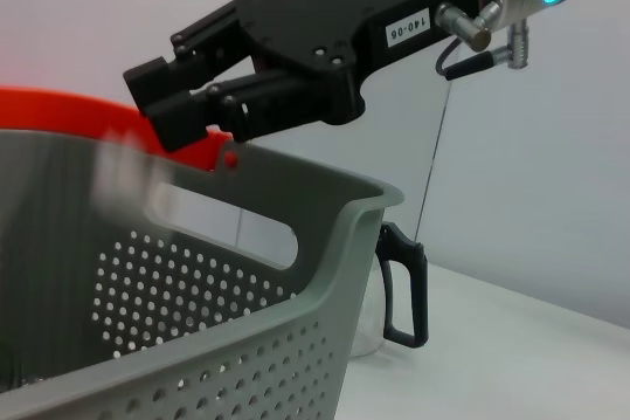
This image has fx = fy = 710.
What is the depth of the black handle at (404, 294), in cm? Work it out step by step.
True span ~ 10.5 cm
Edge pixels: (399, 228), (409, 346)
Span in pixels = sqrt((409 - 399)**2 + (346 - 228)**2) = 118 px
Depth = focal length * true span / span in pixels = 710 * 10.5 / 118 = 63.2 cm
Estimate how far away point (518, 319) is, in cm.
80.3
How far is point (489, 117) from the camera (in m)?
0.911
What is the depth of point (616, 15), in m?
0.832
